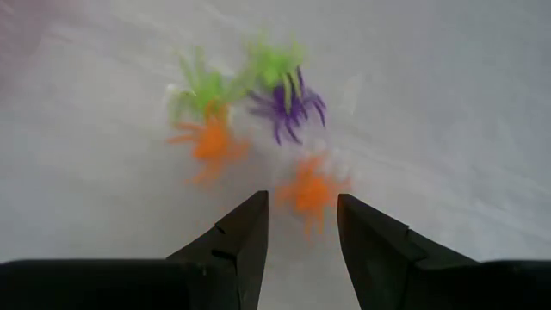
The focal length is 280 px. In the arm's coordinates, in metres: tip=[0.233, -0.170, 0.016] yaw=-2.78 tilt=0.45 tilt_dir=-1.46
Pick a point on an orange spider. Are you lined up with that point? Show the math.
Orange spider: at (312, 192)
Spot straight below the gripper: (299, 199)
Gap right in the image ≈ 0.006 m
Gap up in the image ≈ 0.003 m
Image right, in the arm's axes = (cos(yaw), sin(yaw)) = (cos(-2.78), sin(-2.78)) = (-0.935, -0.354)
Image up, in the arm's axes = (-sin(yaw), cos(yaw)) = (0.354, -0.935)
Move = gap right × image right + gap up × image up = 0.006 × (-0.935, -0.354) + 0.003 × (0.354, -0.935) = (-0.005, -0.005) m
Target = tip + move = (0.233, -0.170) + (-0.005, -0.005) = (0.228, -0.175) m
Length of the move = √((-0.005)² + (-0.005)²) = 0.007 m
Lined up (within 0.02 m)? 0.007 < 0.02, so yes
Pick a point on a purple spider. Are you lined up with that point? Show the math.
Purple spider: at (270, 110)
Spot straight below the gripper: (299, 199)
Gap right in the image ≈ -0.014 m
Gap up in the image ≈ 0.039 m
Image right, in the arm's axes = (cos(yaw), sin(yaw)) = (cos(-2.78), sin(-2.78)) = (-0.935, -0.354)
Image up, in the arm's axes = (-sin(yaw), cos(yaw)) = (0.354, -0.935)
Move = gap right × image right + gap up × image up = -0.014 × (-0.935, -0.354) + 0.039 × (0.354, -0.935) = (0.027, -0.032) m
Target = tip + move = (0.233, -0.170) + (0.027, -0.032) = (0.260, -0.202) m
Length of the move = √(0.027² + (-0.032)²) = 0.042 m
Lined up (within 0.02 m)? 0.042 ≥ 0.02, so no
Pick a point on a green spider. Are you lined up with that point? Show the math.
Green spider: at (276, 61)
Spot straight below the gripper: (299, 199)
Gap right in the image ≈ -0.011 m
Gap up in the image ≈ 0.062 m
Image right, in the arm's axes = (cos(yaw), sin(yaw)) = (cos(-2.78), sin(-2.78)) = (-0.935, -0.354)
Image up, in the arm's axes = (-sin(yaw), cos(yaw)) = (0.354, -0.935)
Move = gap right × image right + gap up × image up = -0.011 × (-0.935, -0.354) + 0.062 × (0.354, -0.935) = (0.032, -0.054) m
Target = tip + move = (0.233, -0.170) + (0.032, -0.054) = (0.265, -0.224) m
Length of the move = √(0.032² + (-0.054)²) = 0.063 m
Lined up (within 0.02 m)? 0.063 ≥ 0.02, so no
